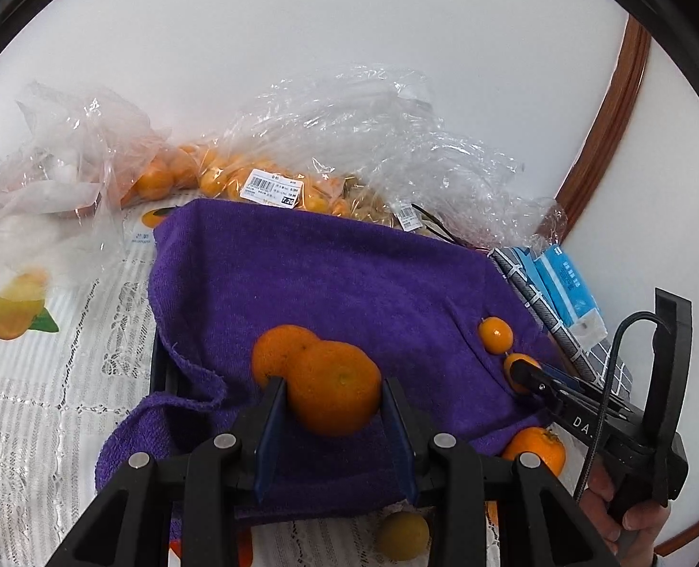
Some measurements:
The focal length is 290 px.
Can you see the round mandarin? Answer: Yep
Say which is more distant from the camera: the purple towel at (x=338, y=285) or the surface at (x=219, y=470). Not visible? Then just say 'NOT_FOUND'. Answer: The purple towel at (x=338, y=285)
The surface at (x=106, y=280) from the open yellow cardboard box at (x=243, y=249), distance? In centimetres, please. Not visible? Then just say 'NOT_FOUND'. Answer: NOT_FOUND
